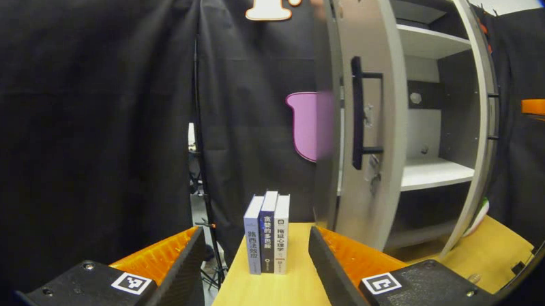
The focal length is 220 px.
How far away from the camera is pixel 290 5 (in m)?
0.64

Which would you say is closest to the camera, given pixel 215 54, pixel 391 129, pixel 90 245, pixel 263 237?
pixel 391 129

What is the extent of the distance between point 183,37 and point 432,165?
98.2cm

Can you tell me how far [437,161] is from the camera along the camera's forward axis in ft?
2.08

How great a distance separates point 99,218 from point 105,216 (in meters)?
0.02

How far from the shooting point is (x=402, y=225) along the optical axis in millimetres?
566

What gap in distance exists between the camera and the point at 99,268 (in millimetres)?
63

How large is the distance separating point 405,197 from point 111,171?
3.092 ft

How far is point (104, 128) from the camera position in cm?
38.1

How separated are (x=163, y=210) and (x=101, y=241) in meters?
0.27

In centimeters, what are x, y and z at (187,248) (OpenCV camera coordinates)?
(-5.1, 6.8, 11.6)

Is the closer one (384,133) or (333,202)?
(384,133)

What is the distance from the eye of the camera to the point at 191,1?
576 mm

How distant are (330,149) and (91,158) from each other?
54.2 centimetres

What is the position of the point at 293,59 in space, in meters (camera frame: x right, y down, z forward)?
(0.080, -0.373, 0.705)

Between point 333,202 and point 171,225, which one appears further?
point 171,225

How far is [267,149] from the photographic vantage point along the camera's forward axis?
799 mm

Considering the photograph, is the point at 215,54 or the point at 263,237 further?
the point at 215,54

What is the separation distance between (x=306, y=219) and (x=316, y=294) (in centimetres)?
42.7

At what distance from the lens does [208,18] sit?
654mm

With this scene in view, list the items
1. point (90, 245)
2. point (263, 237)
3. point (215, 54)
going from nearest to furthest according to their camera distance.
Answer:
point (90, 245) < point (263, 237) < point (215, 54)

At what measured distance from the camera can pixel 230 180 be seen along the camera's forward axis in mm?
807

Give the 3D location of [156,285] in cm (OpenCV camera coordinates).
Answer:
(-5.0, 7.0, 7.1)
